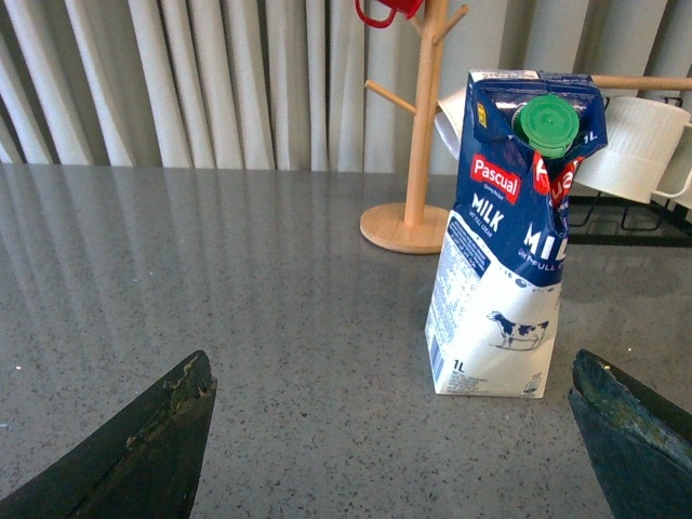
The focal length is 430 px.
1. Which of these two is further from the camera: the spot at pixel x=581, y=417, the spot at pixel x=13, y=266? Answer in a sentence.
The more distant is the spot at pixel x=13, y=266.
